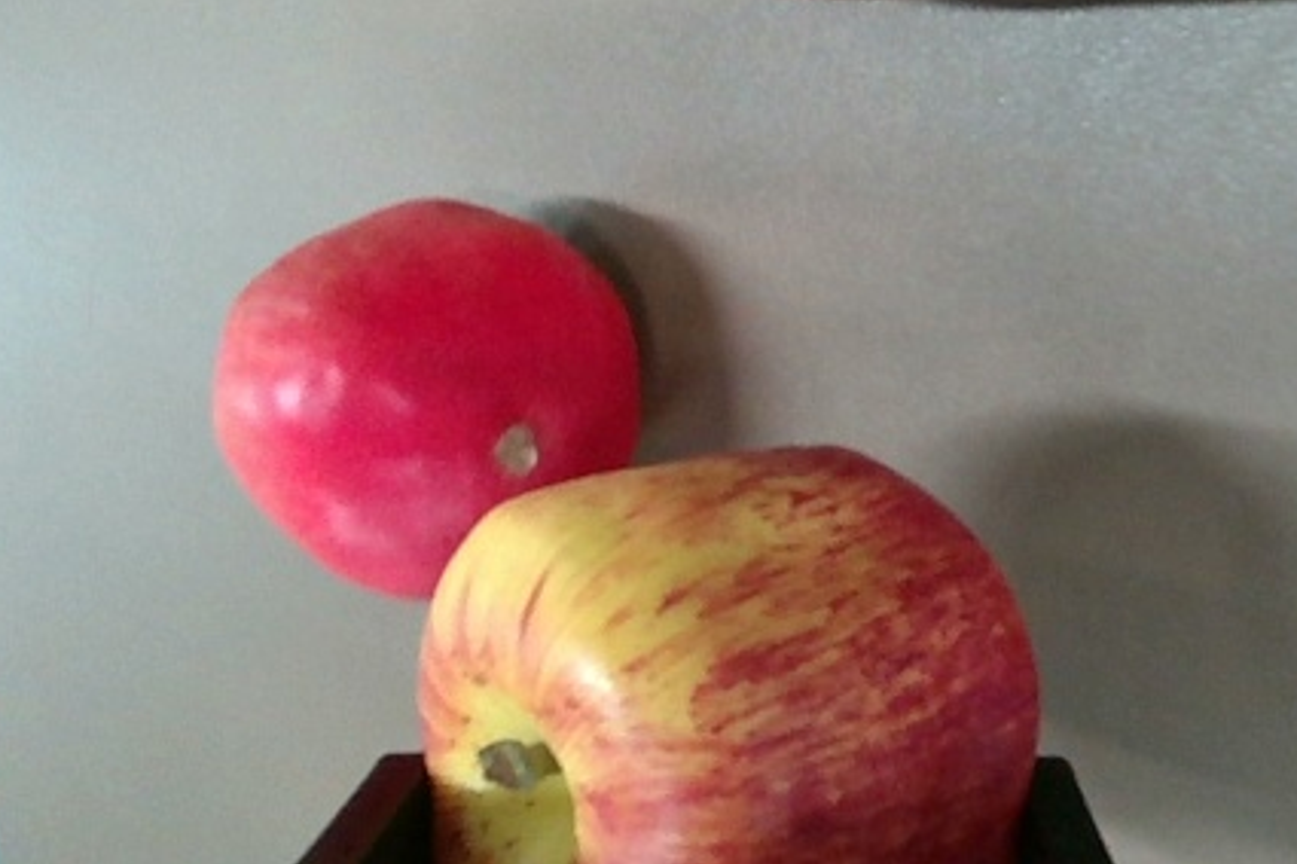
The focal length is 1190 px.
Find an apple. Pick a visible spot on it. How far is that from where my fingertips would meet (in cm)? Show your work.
Where the fingertips would meet: pixel (722, 839), depth: about 16.4 cm
Apple: pixel (730, 685), depth: about 11.9 cm
Ahead = object depth - fingertip depth = 11.9 - 16.4 = -4.5 cm
Right of the fingertips: about 0.4 cm
Down from the fingertips: about -3.3 cm
Total distance = sqrt(ahead^2 + right^2 + down^2) = sqrt((-4.5)^2 + 0.4^2 + (-3.3)^2) = 5.6 cm
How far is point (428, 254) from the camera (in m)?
0.203
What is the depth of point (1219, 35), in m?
0.157
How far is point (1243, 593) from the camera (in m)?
0.172
